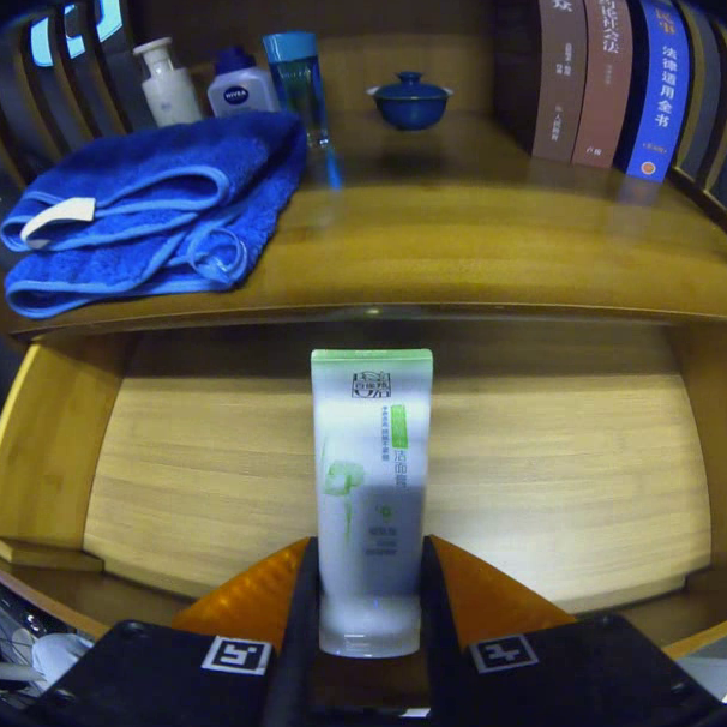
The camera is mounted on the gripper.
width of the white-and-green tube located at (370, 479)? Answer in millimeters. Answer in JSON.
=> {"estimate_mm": 33}
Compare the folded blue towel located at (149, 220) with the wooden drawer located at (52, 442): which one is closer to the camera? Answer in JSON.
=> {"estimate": "folded blue towel"}
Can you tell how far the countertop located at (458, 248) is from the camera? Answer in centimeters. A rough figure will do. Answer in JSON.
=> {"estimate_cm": 19}
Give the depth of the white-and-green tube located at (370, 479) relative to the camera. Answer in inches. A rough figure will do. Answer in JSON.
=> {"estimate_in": 5}
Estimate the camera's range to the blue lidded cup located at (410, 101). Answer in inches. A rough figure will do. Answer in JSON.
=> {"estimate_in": 9}
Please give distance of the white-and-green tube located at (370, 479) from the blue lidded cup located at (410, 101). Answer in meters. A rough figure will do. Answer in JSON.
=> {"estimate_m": 0.32}
